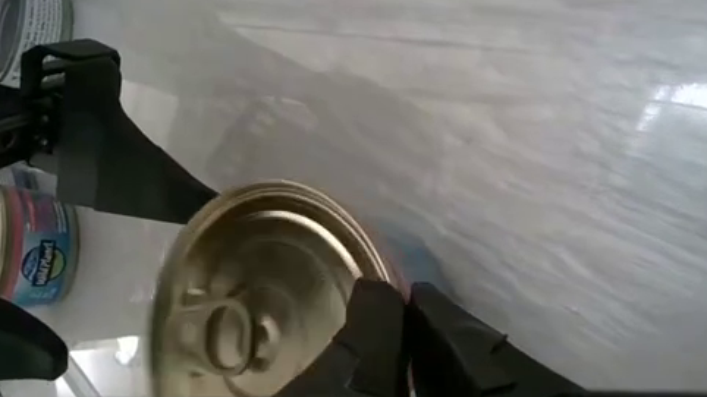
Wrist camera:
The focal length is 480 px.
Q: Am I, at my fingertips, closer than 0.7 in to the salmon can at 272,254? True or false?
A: false
